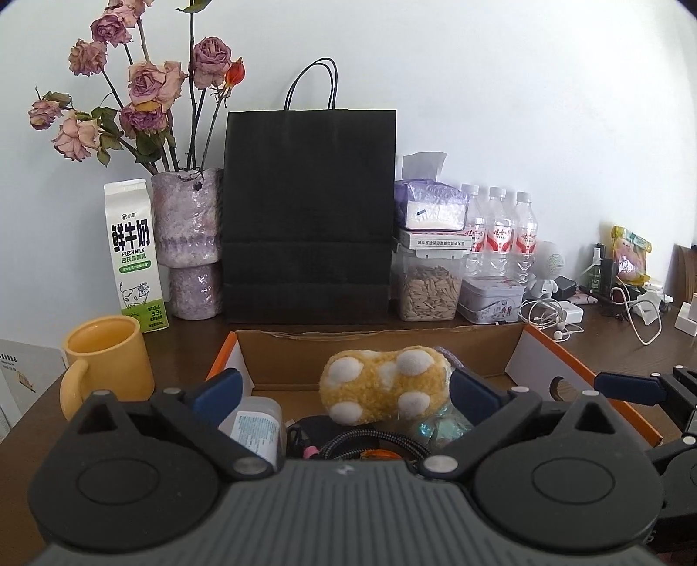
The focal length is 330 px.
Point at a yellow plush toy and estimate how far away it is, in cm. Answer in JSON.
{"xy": [364, 385], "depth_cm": 22.6}
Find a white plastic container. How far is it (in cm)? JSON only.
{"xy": [487, 299], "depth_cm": 49.5}
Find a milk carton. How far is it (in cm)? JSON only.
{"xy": [129, 215], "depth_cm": 37.9}
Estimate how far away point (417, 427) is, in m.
0.222
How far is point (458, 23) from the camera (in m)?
0.458
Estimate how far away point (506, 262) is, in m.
0.575
